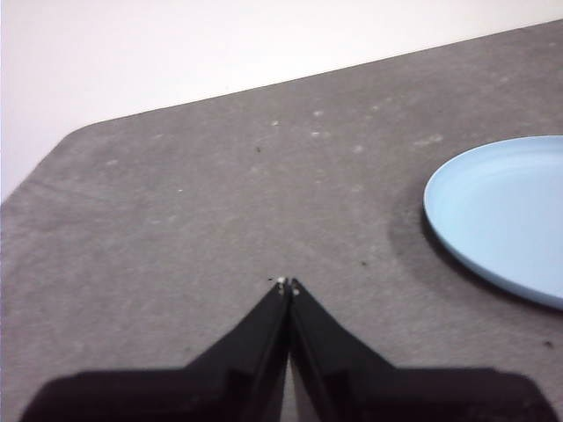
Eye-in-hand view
Question: To get my fingers lined up with the plate @ (501, 211), which way and how far do I move sideways, in centimetres? Digits only. Positive means right.
Answer: 17.1

Question: Advance the TCP 8.7 centimeters along its approach direction: would it remain short of the plate @ (501, 211)? Write 1 for yes and 0 for no.
Answer: 1

